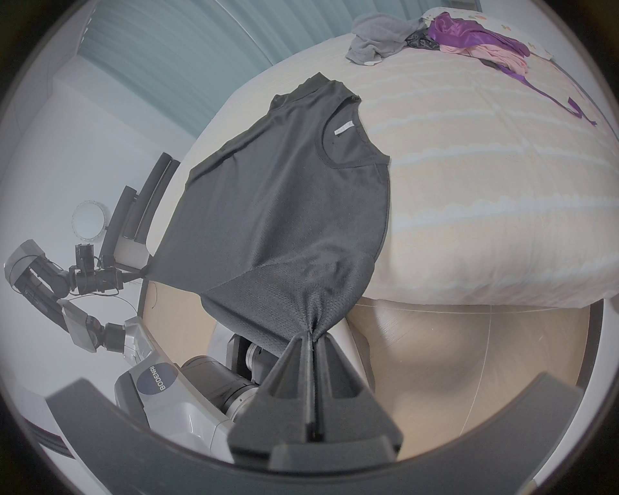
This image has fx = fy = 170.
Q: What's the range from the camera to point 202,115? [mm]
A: Around 1560 millimeters.
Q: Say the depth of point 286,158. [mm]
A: Around 252 millimeters.
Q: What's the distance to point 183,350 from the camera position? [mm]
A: Around 939 millimeters.
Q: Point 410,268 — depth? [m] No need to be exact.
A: Around 0.14 meters.
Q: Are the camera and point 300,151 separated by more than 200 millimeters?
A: Yes.
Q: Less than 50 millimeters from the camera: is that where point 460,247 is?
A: No.
